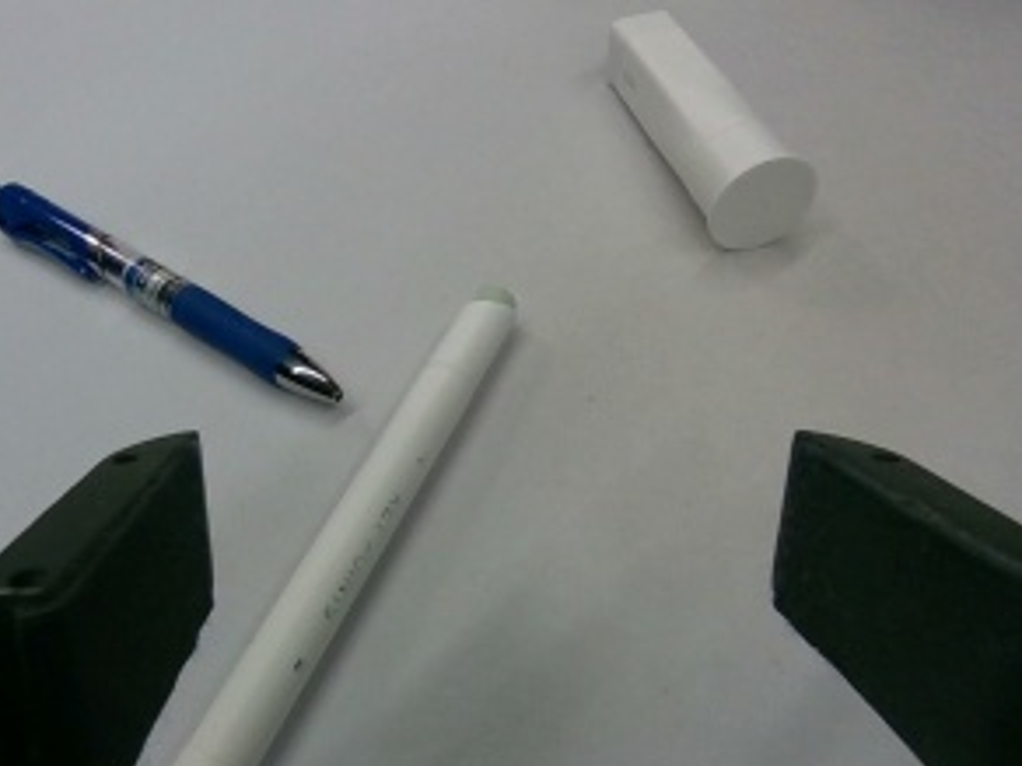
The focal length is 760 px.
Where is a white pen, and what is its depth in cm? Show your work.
Location: (344, 561)
Edges: (306, 557), (360, 591)
Size in the image = √((360 − 306)² + (591 − 557)²) = 64 px
True size ≈ 1.2 cm
Distance from the camera = focal length × true size / size in the image = 760 × 1.2 / 64 = 14.2 cm
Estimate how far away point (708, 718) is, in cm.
13.3
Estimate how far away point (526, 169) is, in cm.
22.9
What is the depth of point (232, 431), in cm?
18.1
